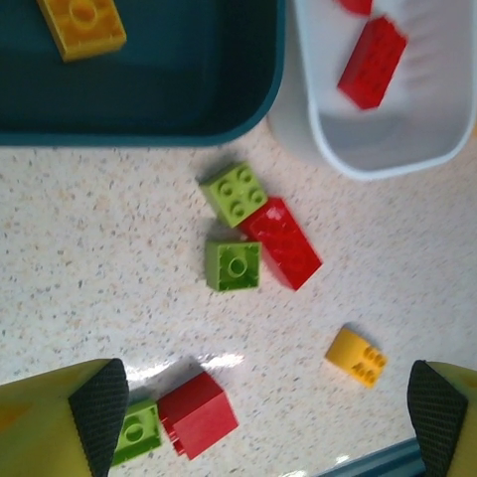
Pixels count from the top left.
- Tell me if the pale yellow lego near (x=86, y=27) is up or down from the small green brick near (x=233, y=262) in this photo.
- Up
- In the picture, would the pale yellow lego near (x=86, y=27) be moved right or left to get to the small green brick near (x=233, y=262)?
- Right
